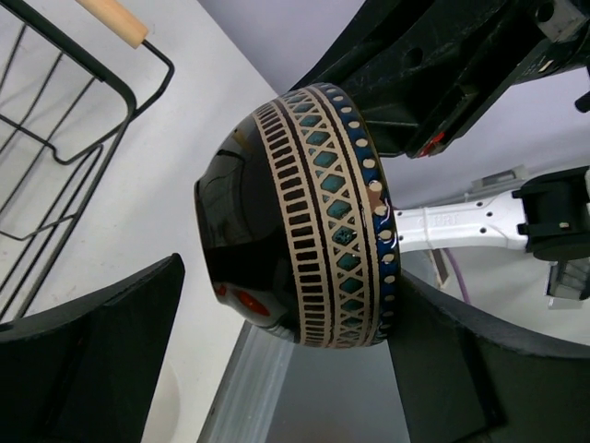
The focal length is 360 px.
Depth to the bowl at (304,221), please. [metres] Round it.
About 0.11 m
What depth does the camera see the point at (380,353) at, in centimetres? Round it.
About 74 cm
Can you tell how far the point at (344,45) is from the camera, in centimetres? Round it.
About 16 cm
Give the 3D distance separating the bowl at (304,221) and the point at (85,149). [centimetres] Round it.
About 36 cm
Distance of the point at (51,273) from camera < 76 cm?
Yes
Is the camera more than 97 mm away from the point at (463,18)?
Yes
